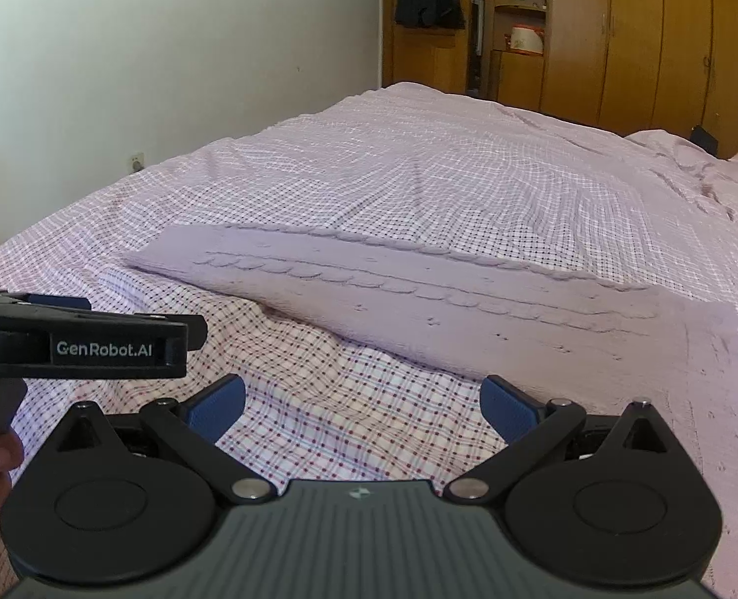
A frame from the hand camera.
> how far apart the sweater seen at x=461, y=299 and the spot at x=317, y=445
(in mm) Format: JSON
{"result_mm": 159}
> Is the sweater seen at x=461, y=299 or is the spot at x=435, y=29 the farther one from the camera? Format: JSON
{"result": "spot at x=435, y=29"}
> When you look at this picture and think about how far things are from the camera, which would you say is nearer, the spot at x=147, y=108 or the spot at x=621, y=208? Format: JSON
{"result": "spot at x=621, y=208"}
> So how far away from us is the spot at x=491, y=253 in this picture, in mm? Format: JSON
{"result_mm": 332}
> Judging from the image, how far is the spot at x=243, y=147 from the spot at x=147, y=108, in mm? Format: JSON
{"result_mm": 1390}
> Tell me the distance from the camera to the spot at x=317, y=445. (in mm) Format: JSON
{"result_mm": 172}
